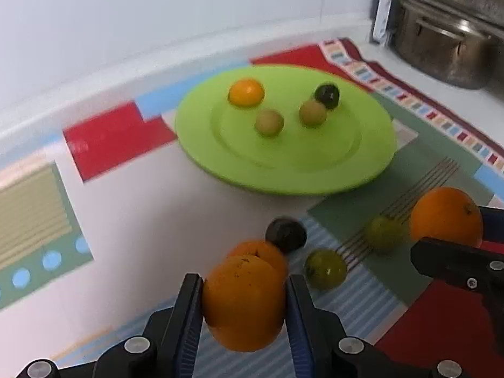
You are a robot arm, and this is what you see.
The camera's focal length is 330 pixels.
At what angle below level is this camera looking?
46°.

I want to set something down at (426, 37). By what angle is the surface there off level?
83°.

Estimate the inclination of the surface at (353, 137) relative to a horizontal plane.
15°.

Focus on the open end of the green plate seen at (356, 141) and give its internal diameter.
19.5 cm.

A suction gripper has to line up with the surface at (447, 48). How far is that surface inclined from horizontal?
83°.

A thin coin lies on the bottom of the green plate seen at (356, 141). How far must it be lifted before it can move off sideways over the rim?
1.5 cm.

